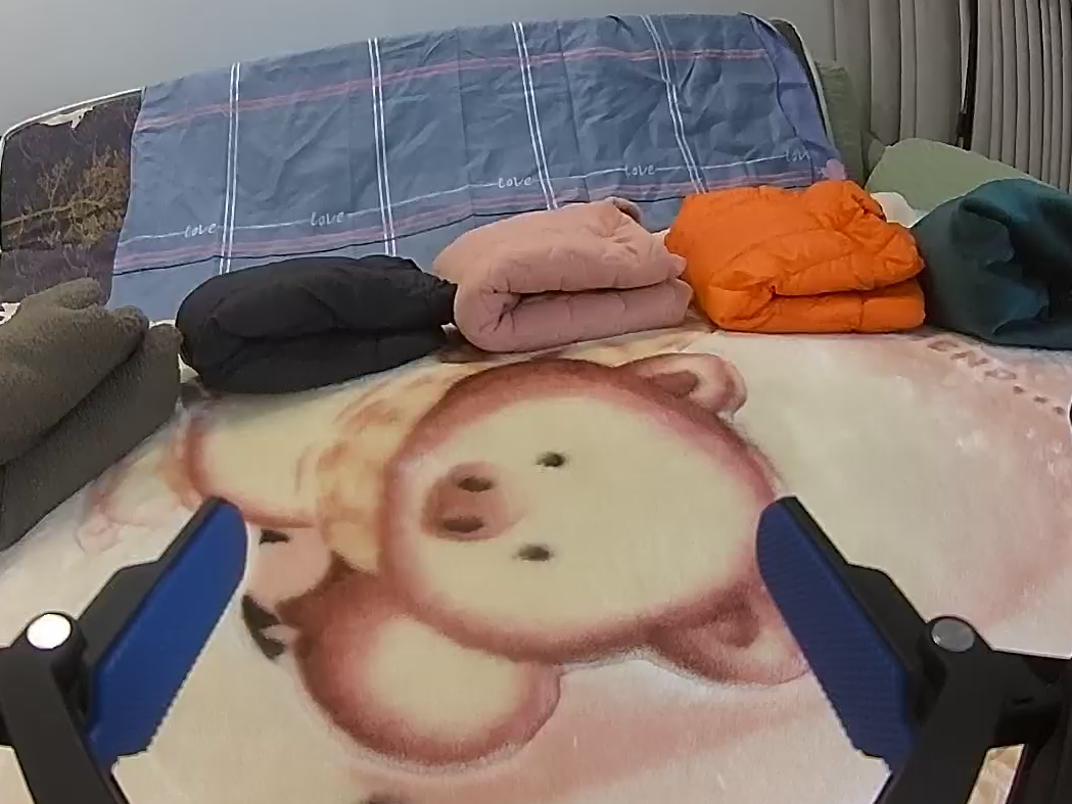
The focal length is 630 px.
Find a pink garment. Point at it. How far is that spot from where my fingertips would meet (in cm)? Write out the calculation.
Where the fingertips would meet: at (495, 483), depth ≈ 13.1 cm
Pink garment: at (565, 275), depth ≈ 57.1 cm
Ahead = object depth - fingertip depth = 57.1 - 13.1 = 44.0 cm
Right of the fingertips ≈ 6.3 cm
Down from the fingertips ≈ -7.5 cm
Total distance = √(ahead² + right² + down²) = √(44.0² + 6.3² + (-7.5)²) = 45.1 cm
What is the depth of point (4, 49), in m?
1.182
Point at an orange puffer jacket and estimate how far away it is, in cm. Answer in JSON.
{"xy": [800, 270], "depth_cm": 52.6}
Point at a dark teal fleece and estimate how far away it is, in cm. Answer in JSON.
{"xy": [1030, 265], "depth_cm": 41.6}
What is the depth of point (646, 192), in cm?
119.5
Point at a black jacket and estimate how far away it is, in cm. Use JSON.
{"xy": [315, 318], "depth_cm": 52.4}
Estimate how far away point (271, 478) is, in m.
0.389
